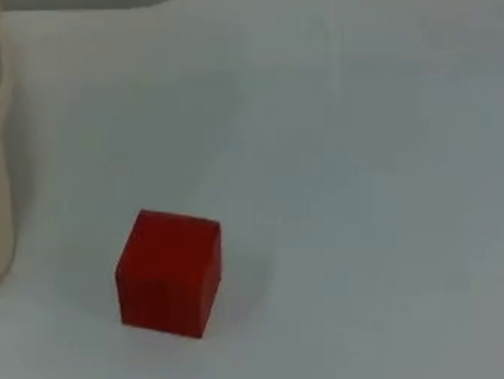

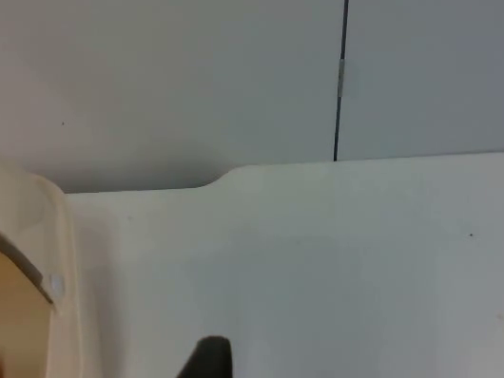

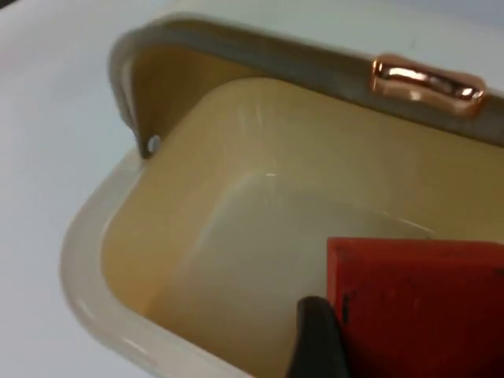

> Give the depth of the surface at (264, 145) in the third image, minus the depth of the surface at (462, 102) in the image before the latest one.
-158 millimeters
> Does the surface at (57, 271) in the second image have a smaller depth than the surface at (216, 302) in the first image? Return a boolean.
True
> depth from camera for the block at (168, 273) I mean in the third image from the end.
500 millimeters
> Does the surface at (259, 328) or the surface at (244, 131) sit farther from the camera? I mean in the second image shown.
The surface at (244, 131)
